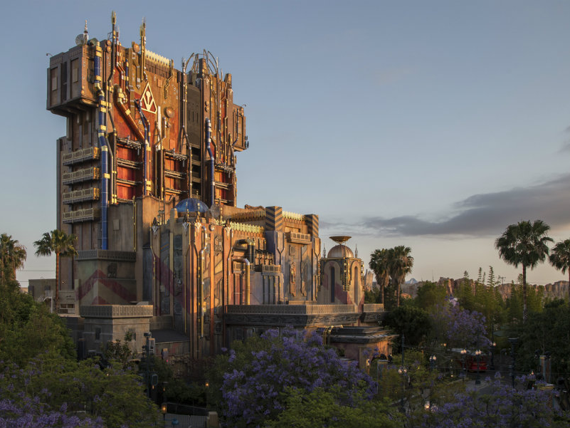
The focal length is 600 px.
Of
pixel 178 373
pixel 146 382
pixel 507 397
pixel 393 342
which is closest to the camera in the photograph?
pixel 507 397

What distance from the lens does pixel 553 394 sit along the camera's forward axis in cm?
2686

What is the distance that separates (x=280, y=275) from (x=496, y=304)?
3361cm

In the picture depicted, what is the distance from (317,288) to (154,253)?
2197 cm

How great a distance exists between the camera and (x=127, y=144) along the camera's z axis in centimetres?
6822

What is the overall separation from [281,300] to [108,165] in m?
24.5

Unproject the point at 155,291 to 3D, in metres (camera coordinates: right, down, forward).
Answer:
(-10.90, 6.53, 50.25)

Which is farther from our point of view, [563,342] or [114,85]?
[114,85]

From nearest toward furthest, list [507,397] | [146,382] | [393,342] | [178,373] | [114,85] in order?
[507,397]
[146,382]
[178,373]
[393,342]
[114,85]

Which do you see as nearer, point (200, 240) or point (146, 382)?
point (146, 382)

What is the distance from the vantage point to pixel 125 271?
53187 millimetres

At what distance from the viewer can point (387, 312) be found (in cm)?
5922

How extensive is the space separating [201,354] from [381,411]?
25.3 meters

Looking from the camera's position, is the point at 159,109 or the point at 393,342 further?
the point at 159,109

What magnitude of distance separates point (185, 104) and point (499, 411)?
63.9 metres

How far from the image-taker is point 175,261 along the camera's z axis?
49233 millimetres

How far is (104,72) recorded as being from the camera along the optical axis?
2614 inches

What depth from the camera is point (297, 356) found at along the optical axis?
28.9 m

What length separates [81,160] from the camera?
66.5 meters

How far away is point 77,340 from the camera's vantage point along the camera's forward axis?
137 feet

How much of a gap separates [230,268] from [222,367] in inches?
700

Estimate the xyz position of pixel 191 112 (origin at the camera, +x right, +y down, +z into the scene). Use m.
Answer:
(-12.31, -13.34, 78.89)

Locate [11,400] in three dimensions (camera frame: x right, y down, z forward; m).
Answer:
(-10.67, 7.26, 23.20)
